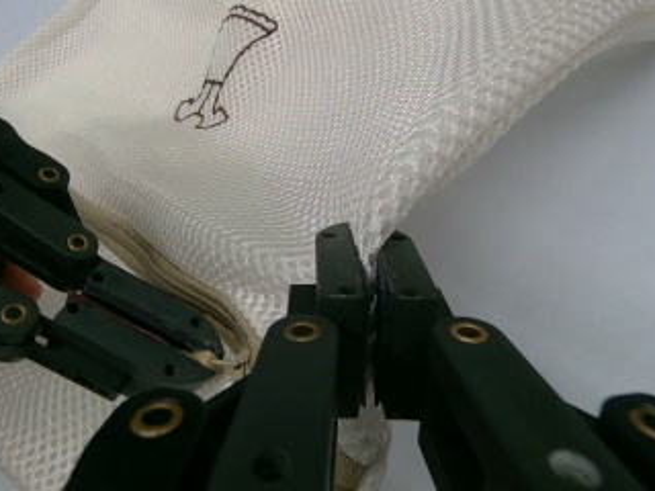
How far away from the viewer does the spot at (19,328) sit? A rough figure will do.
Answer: 10 cm
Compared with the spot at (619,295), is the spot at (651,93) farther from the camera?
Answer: Yes
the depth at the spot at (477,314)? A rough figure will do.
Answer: 16 cm
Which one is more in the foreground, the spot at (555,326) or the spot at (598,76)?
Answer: The spot at (555,326)
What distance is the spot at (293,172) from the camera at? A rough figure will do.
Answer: 19 cm
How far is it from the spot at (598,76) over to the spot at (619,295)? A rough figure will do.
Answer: 11 cm
